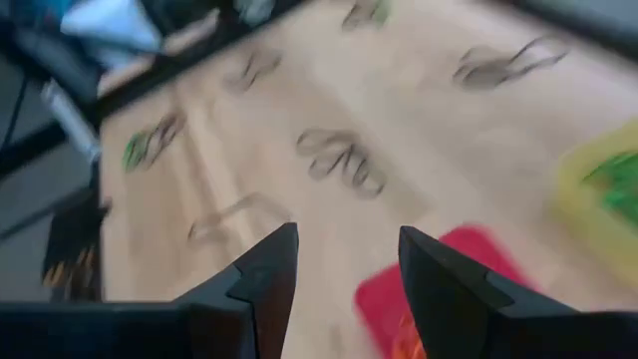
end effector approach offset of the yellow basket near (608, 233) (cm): 16
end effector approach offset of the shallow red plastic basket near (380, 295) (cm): 13
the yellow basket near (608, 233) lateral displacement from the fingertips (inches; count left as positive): -10
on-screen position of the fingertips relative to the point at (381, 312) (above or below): above
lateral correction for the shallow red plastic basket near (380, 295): right
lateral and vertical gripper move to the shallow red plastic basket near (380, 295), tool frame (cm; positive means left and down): (-4, 14)
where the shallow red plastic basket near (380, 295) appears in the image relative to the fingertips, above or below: below
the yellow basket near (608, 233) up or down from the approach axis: down
